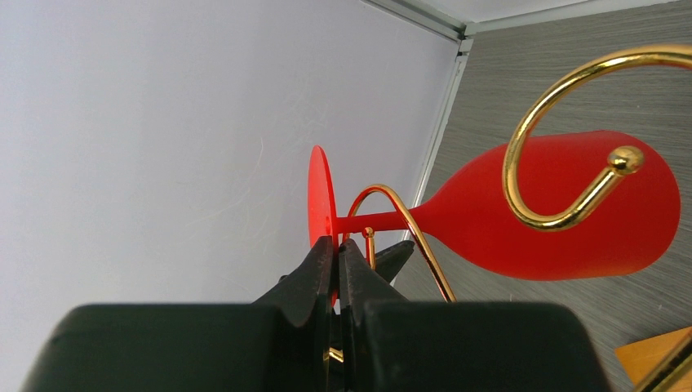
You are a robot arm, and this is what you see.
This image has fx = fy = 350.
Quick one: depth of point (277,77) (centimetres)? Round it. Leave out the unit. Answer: 59
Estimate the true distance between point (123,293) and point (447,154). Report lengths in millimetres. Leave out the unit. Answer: 615
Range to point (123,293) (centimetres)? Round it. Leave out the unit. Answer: 61
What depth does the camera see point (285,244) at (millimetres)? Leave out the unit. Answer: 695
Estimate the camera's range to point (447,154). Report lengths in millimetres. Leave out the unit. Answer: 622
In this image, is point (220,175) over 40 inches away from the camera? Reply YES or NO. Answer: NO
